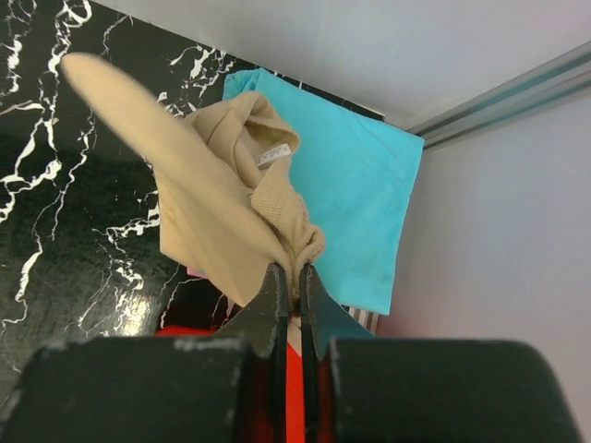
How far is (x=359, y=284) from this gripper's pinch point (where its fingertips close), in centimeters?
25.1

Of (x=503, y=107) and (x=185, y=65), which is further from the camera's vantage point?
(x=185, y=65)

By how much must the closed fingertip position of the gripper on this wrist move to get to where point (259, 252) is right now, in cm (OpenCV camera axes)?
(-1.5, -0.8, 0.2)

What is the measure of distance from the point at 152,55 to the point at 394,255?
0.349 metres

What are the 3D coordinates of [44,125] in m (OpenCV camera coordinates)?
(-0.253, -0.100, 0.355)

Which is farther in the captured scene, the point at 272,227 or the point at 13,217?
the point at 13,217

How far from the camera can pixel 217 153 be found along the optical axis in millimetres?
175

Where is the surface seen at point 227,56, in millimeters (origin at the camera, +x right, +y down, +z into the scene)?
(-84, -198, 423)

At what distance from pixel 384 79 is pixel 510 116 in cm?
13.9

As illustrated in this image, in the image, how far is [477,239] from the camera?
0.392 m

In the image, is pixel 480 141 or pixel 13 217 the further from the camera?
pixel 480 141

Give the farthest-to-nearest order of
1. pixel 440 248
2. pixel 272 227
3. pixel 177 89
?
pixel 440 248 → pixel 177 89 → pixel 272 227

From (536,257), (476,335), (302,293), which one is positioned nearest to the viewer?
(302,293)

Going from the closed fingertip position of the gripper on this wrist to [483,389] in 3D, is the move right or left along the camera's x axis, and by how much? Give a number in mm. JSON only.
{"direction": "right", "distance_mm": 18}

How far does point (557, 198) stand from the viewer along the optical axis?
31.9 centimetres

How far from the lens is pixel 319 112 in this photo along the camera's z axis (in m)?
0.397

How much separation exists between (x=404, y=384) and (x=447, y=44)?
0.373m

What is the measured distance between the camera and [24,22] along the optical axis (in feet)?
1.165

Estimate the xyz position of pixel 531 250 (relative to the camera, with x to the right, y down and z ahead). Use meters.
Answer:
(0.215, 0.023, 0.331)

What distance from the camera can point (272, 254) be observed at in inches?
5.68

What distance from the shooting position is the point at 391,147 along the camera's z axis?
0.420 m

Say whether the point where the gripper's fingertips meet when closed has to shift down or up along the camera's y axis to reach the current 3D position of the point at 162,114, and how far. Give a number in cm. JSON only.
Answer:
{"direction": "up", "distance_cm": 7.5}

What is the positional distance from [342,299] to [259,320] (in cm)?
30.2

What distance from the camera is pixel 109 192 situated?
1.220ft

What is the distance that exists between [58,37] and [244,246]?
1.184ft

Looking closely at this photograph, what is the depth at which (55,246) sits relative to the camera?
0.352m

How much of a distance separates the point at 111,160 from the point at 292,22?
0.230 m
